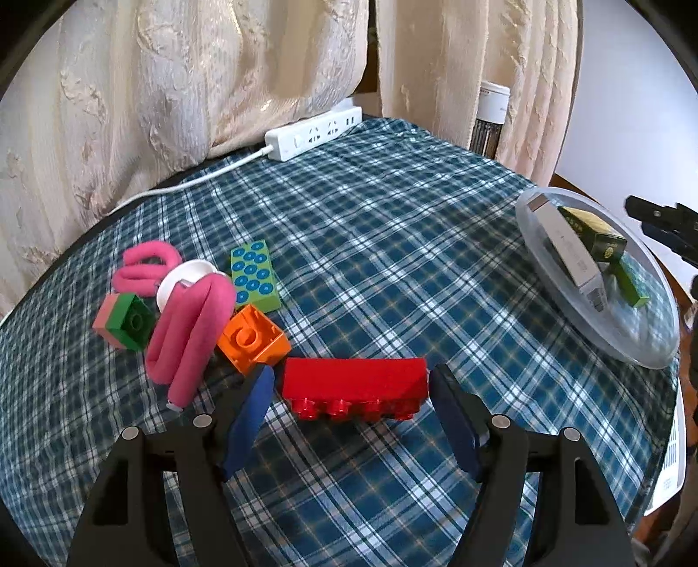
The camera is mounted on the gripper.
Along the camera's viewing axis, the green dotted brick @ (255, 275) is 17 cm out.
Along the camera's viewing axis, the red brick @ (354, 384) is 11 cm out.
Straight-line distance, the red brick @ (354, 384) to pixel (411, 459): 5 cm.
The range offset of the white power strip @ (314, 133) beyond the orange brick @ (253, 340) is 20 cm.
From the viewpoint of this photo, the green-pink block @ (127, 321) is 14 cm away.
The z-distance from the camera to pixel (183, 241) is 23 cm.
